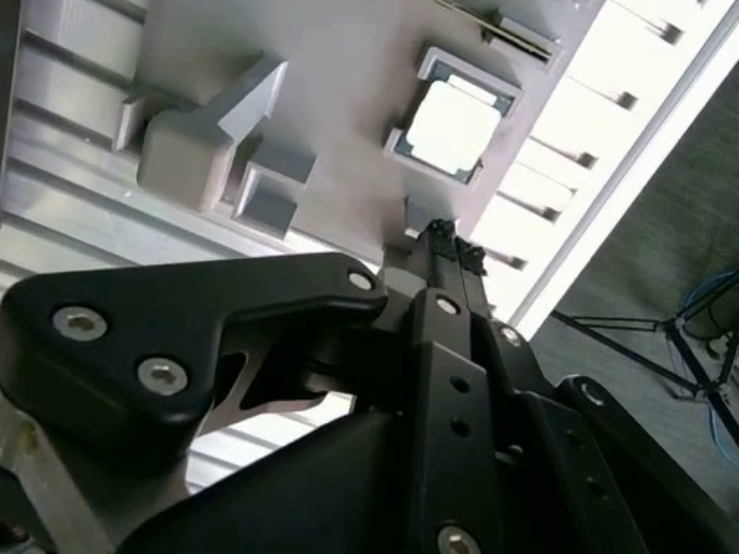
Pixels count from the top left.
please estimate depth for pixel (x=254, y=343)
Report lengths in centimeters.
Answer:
approximately 9.5 centimeters
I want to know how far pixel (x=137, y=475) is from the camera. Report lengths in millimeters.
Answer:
approximately 72 millimeters
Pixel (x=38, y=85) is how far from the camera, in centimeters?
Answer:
approximately 35.0 centimeters
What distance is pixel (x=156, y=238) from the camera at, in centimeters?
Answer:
approximately 39.6 centimeters
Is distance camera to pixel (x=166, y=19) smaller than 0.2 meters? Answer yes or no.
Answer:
no
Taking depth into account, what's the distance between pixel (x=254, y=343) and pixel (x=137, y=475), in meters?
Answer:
approximately 0.029 meters
